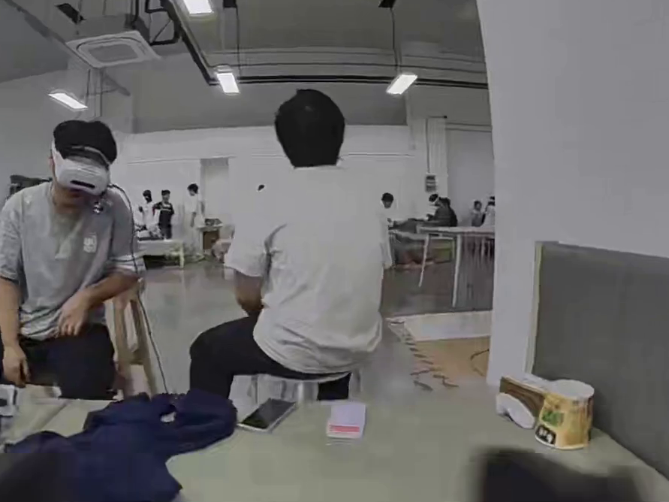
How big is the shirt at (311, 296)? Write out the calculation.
True span ≈ 57.2 cm
Edges: (301, 168), (317, 373)
Span in pixels = √((317 - 301)² + (373 - 168)²) = 206 px
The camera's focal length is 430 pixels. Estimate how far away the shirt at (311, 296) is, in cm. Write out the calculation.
Distance = focal length · true span / span in pixels = 430 · 57.2 / 206 = 119.4 cm
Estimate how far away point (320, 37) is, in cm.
870.9
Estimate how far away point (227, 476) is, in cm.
69.4
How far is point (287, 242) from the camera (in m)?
1.140
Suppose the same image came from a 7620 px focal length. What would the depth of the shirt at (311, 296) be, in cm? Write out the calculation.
Distance = focal length · true span / span in pixels = 7620 · 57.2 / 206 = 2115.8 cm
